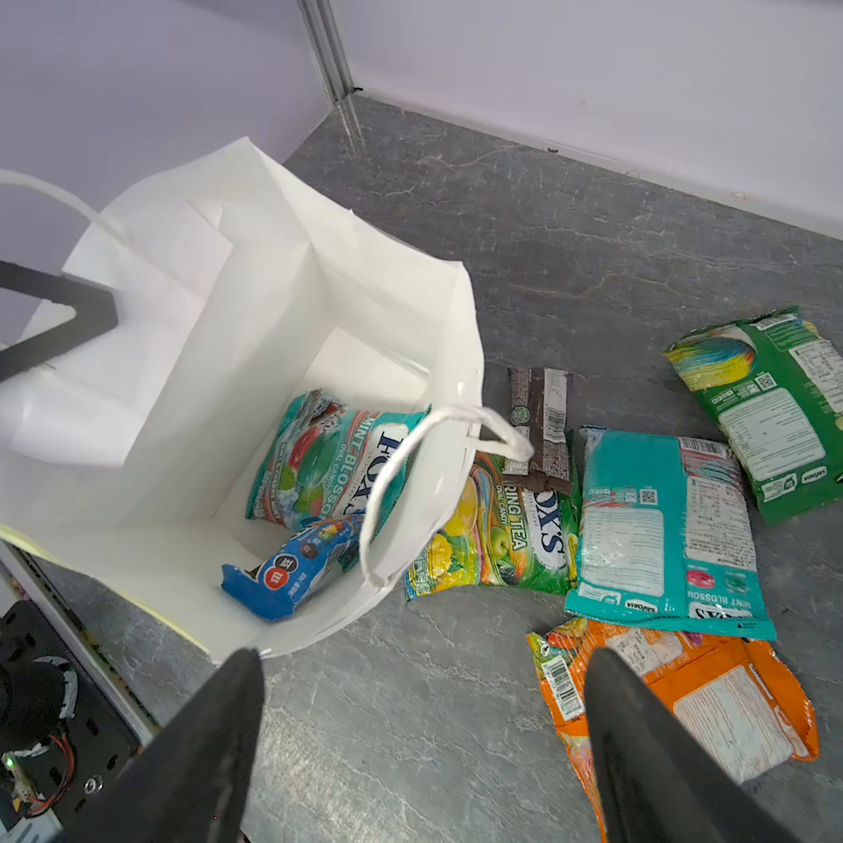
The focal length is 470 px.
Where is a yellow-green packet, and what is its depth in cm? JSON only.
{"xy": [499, 532], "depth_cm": 37.9}
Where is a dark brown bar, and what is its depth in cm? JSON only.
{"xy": [539, 423], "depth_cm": 41.9}
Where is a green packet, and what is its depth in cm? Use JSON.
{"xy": [791, 408], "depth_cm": 37.9}
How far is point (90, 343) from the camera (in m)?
0.22
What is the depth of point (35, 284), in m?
0.20
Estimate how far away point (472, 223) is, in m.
0.57
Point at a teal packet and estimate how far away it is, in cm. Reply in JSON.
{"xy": [668, 525], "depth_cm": 35.5}
